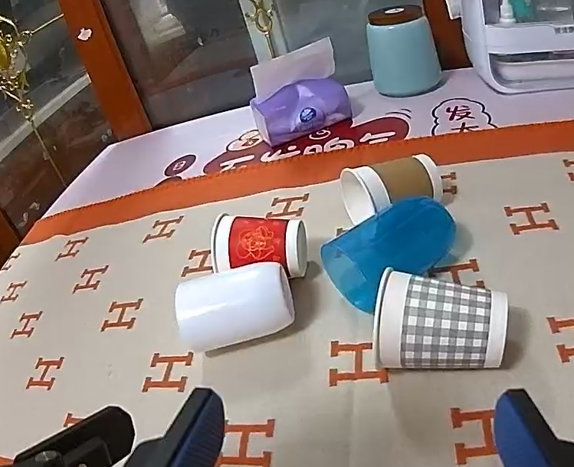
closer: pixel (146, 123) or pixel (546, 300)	pixel (546, 300)
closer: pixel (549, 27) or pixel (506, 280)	pixel (506, 280)
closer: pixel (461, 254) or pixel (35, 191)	pixel (461, 254)
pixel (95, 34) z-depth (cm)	84.5
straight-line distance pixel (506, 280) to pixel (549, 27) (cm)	41.5
